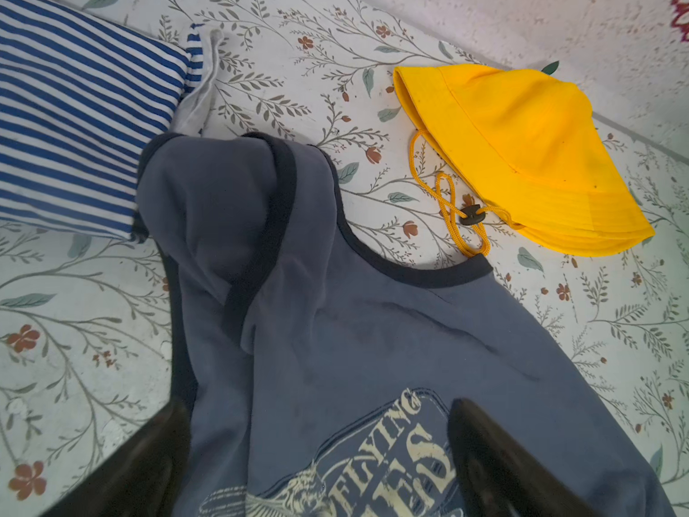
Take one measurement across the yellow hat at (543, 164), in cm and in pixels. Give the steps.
True span ≈ 24.2 cm
Endpoints: (463, 65), (614, 253)
Span in pixels = √((614 - 463)² + (253 - 65)²) = 241 px
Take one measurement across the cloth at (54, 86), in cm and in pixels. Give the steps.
True span ≈ 14.6 cm
Endpoints: (31, 223), (68, 8)
Span in pixels = √((68 - 31)² + (223 - 8)²) = 218 px
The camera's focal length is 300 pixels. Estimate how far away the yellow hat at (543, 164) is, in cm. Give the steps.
Depth = focal length × true span / span in pixels = 300 × 24.2 / 241 = 30.1 cm
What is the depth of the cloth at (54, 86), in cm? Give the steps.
Depth = focal length × true span / span in pixels = 300 × 14.6 / 218 = 20.1 cm
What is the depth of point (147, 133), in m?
0.22
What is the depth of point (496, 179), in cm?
28.9
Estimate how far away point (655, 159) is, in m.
0.38
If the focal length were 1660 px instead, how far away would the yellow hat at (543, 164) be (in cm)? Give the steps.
Depth = focal length × true span / span in pixels = 1660 × 24.2 / 241 = 166.7 cm
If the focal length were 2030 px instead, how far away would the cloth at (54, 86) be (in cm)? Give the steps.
Depth = focal length × true span / span in pixels = 2030 × 14.6 / 218 = 136.0 cm
